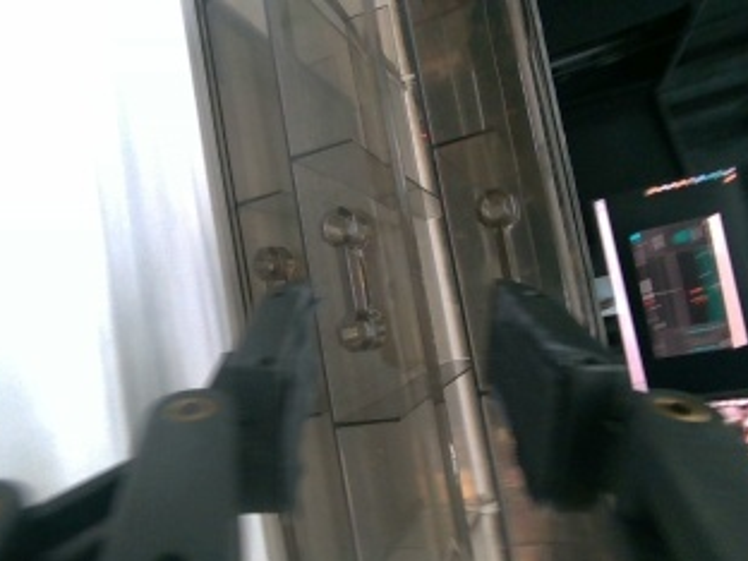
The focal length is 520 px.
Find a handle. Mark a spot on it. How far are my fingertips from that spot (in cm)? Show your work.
Where the fingertips would meet: pixel (397, 317), depth ≈ 11.2 cm
Handle: pixel (348, 233), depth ≈ 13.7 cm
Forward = object depth - fingertip depth = 13.7 - 11.2 = 2.5 cm
Right of the fingertips ≈ -1.1 cm
Down from the fingertips ≈ -2.1 cm
Distance = √(forward² + right² + down²) = √(2.5² + (-1.1)² + (-2.1)²) = 3.4 cm
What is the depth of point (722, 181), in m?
1.443
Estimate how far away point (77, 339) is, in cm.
11.5
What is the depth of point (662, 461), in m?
0.057
